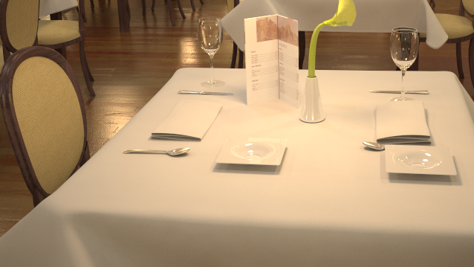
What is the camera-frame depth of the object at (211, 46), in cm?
223.6
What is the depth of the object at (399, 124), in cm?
185.0
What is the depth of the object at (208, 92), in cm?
216.5
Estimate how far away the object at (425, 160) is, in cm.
158.9
